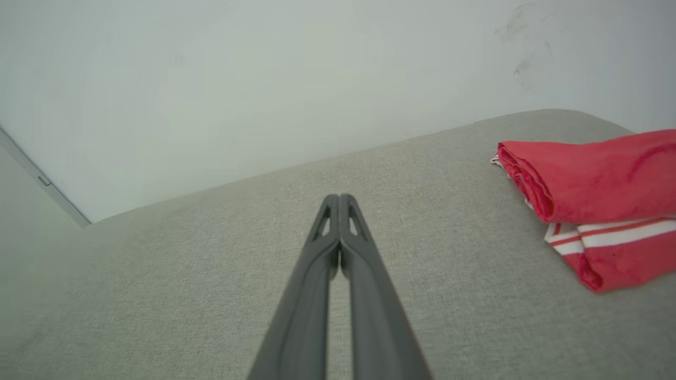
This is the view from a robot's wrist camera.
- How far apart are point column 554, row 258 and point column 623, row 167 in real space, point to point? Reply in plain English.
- Close to 10.0 cm.
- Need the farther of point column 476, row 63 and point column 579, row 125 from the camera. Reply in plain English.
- Point column 476, row 63 is farther.
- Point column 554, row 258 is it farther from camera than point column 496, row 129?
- No.
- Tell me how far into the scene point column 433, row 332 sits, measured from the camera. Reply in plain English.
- Maybe 17.7 cm.
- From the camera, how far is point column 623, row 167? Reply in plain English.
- 20.2 cm or so.
